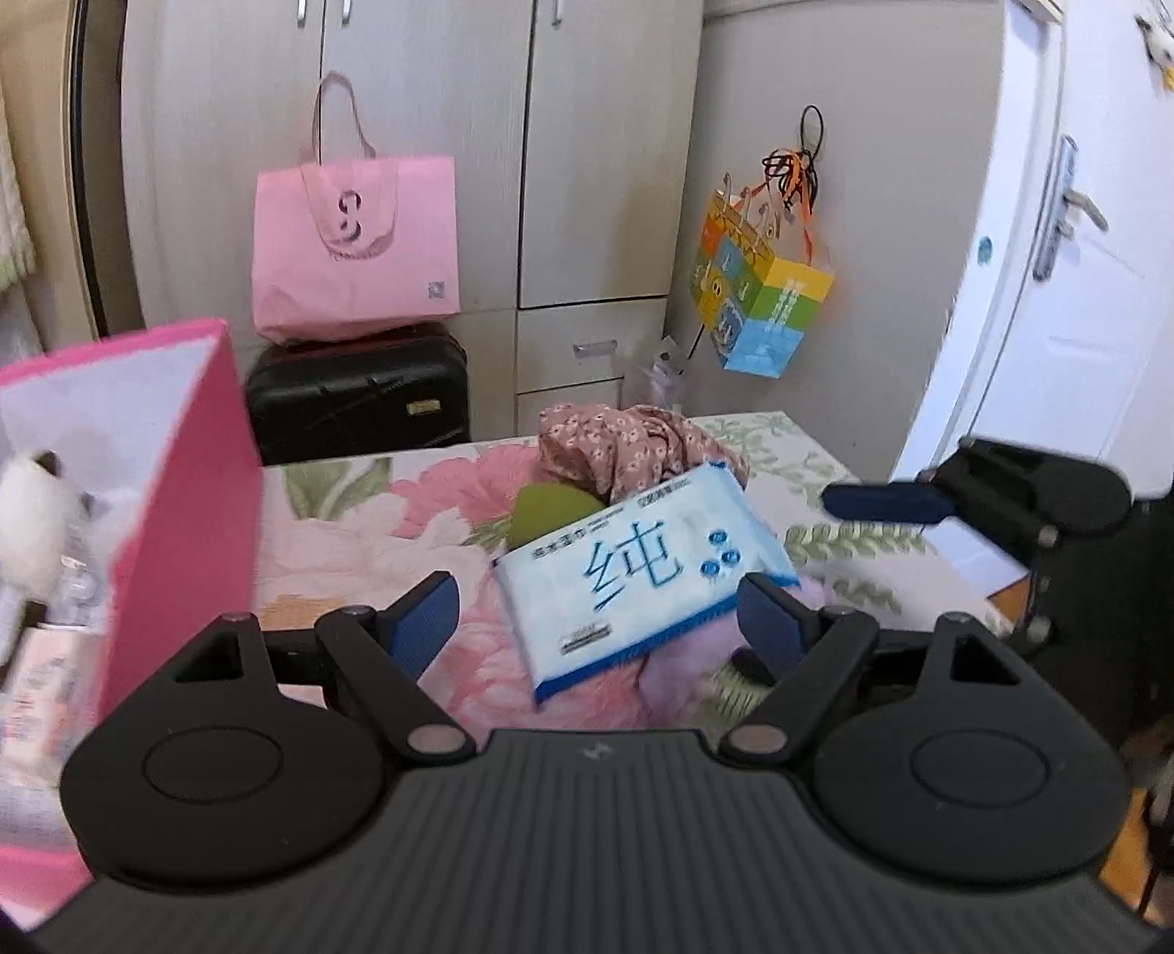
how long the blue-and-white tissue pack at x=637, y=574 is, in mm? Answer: 117 mm
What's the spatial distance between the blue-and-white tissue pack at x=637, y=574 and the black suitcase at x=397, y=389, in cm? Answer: 59.7 cm
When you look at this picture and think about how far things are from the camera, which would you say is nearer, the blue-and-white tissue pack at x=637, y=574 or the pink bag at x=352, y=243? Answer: The blue-and-white tissue pack
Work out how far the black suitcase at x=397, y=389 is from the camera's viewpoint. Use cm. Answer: 72.7 cm
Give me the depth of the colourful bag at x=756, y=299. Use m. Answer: 0.703 m
